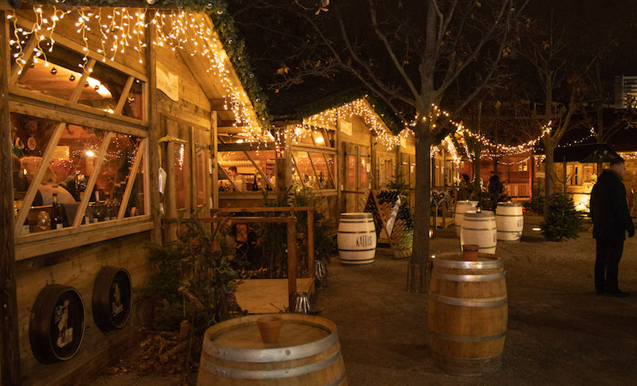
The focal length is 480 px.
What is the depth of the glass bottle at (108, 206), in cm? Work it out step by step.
Edge pixels: (108, 194), (108, 220)
Actual size: about 28.5 cm
Size in pixels = 220 - 194 = 26 px
Distance from the camera = focal length * actual size / size in pixels = 480 * 28.5 / 26 = 526.2 cm
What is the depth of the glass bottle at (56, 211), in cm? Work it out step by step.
Edge pixels: (55, 193), (57, 229)
Actual size: about 32.7 cm
Size in pixels = sqrt((57 - 55)^2 + (229 - 193)^2) = 36 px
Distance from the camera = focal length * actual size / size in pixels = 480 * 32.7 / 36 = 436.0 cm
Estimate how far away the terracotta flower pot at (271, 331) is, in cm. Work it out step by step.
Edge pixels: (270, 314), (270, 343)
Actual size: about 14.7 cm
Size in pixels = 343 - 314 = 29 px
Distance from the camera = focal length * actual size / size in pixels = 480 * 14.7 / 29 = 243.3 cm
